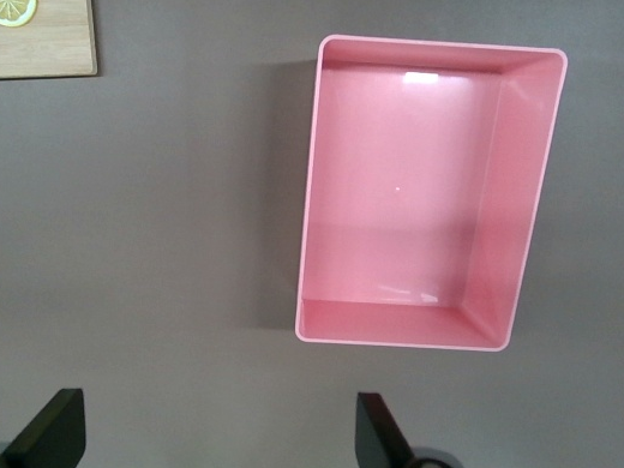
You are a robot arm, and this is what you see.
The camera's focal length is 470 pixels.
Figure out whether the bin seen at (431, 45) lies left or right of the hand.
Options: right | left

right

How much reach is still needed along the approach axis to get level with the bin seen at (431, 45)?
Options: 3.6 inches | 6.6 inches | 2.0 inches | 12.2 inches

12.2 inches

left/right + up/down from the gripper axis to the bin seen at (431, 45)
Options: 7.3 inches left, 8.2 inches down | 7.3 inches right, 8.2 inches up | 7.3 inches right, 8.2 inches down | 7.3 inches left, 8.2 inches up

7.3 inches right, 8.2 inches up

